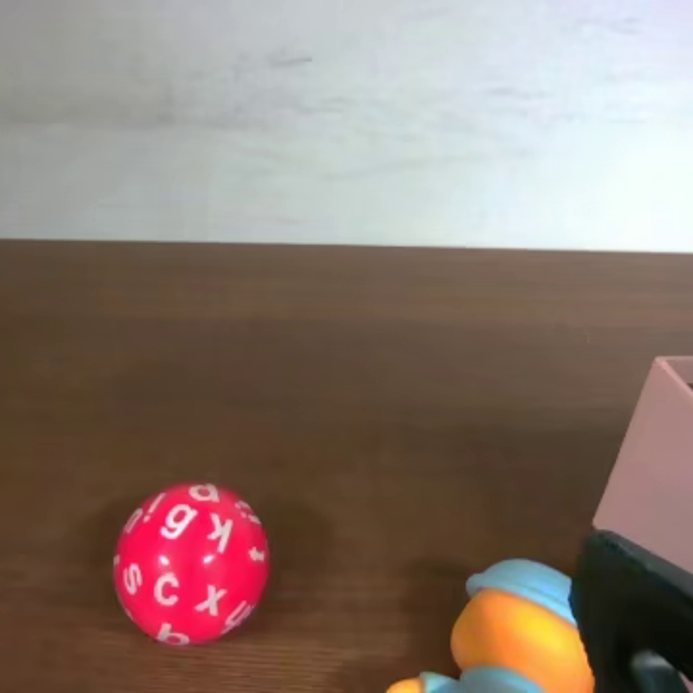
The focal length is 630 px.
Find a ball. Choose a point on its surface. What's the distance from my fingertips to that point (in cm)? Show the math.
Where the fingertips would meet: at (277, 569), depth ≈ 9.5 cm
Ball: at (193, 545), depth ≈ 23.9 cm
Ahead = object depth − fingertip depth = 23.9 − 9.5 = 14.4 cm
Right of the fingertips ≈ -3.4 cm
Down from the fingertips ≈ 4.2 cm
Distance = √(ahead² + right² + down²) = √(14.4² + (-3.4)² + 4.2²) = 15.4 cm
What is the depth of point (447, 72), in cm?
53.9
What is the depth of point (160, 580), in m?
0.24
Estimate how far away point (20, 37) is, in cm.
55.0
